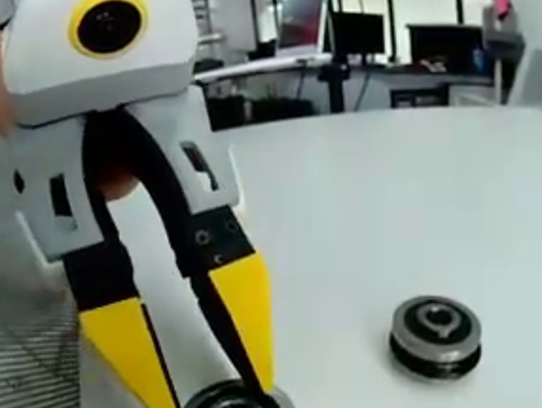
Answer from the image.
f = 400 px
Operator: Compute the norm of the vector from the surface at column 506, row 241 to the surface at column 402, row 16. Answer in centimeters.
Robot: 387.2 cm.
Operator: Length of the straight line joining the surface at column 63, row 21 and the surface at column 95, row 327 in centimeters?
Robot: 10.2 cm.
Operator: Could you estimate how far the surface at column 199, row 181 is from the camera in centimeters?
Robot: 14.9 cm.
Operator: what's the real distance the surface at column 199, row 181 to the surface at column 144, row 260
Answer in centimeters.
Robot: 14.1 cm.
